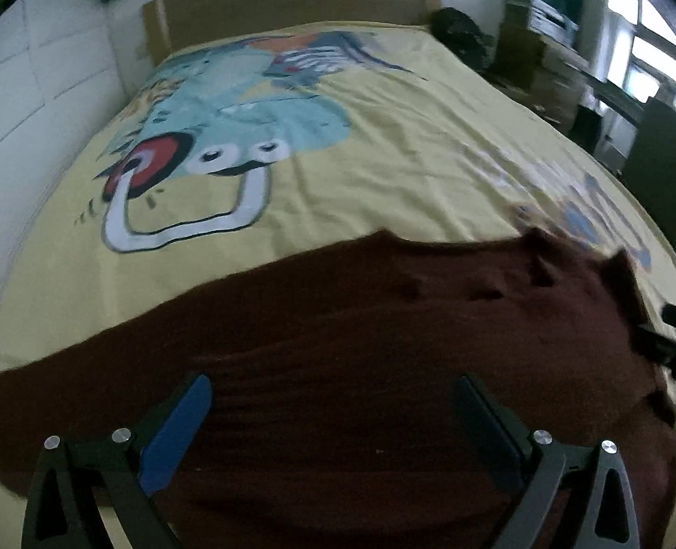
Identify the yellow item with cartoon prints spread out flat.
A bedspread or bed sheet

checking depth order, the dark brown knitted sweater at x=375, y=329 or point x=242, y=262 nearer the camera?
dark brown knitted sweater at x=375, y=329

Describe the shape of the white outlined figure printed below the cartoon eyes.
A squarish U shape

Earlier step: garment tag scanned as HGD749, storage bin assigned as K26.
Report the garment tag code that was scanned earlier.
HGD749

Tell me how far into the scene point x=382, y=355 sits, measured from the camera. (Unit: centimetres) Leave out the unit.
19.3

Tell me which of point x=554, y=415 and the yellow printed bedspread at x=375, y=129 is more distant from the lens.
yellow printed bedspread at x=375, y=129

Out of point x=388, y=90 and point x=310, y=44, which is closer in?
point x=388, y=90

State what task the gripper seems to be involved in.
It seems to be handling or folding a dark brown garment on a bed.

